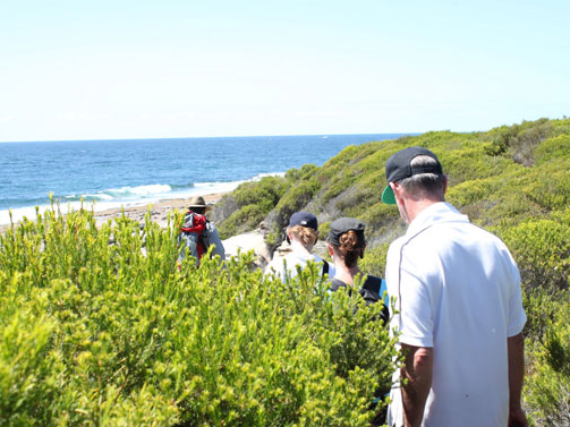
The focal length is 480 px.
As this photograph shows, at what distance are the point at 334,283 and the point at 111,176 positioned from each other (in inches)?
2713

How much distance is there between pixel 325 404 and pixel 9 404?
36.6 inches

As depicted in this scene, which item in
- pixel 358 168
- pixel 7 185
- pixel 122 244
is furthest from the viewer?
pixel 7 185

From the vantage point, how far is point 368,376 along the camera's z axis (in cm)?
186

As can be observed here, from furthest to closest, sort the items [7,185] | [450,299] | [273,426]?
1. [7,185]
2. [450,299]
3. [273,426]

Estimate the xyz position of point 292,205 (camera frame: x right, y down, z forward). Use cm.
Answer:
(32, -31, 1895)

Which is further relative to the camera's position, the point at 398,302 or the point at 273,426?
the point at 398,302

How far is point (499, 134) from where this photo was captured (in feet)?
58.3

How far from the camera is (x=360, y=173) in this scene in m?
18.4

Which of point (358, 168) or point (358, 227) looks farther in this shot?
point (358, 168)

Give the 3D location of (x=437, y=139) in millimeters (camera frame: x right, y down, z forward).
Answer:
(6876, -3307, 21315)

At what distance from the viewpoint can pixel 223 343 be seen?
65.6 inches

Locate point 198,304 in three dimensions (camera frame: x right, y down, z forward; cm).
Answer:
(-36, 38, 202)

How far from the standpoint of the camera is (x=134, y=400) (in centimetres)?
160

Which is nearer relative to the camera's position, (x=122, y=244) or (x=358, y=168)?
(x=122, y=244)

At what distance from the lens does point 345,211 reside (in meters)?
15.5

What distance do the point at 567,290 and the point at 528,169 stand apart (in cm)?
744

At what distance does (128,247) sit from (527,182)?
9814mm

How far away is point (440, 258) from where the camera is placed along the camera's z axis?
2005 millimetres

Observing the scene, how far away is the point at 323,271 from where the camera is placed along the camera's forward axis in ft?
12.0

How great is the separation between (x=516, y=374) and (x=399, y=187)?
1.03 metres

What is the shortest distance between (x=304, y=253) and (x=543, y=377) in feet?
6.56

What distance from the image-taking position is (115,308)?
1.88 meters
